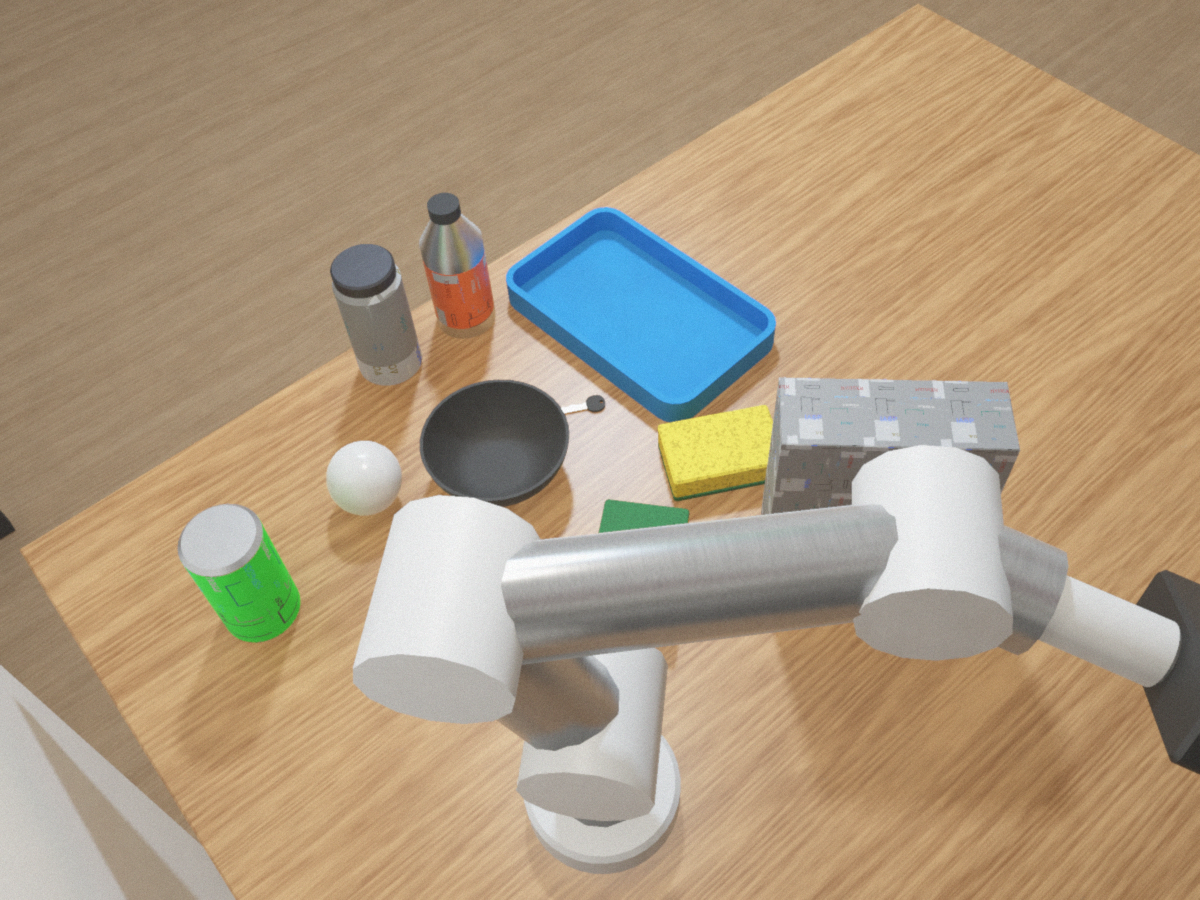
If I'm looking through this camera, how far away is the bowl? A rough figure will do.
106 centimetres.

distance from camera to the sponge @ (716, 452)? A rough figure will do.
101 centimetres.

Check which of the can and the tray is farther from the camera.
The tray.

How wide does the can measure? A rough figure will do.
6 centimetres.

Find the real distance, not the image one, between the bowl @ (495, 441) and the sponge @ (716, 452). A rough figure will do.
21 centimetres.

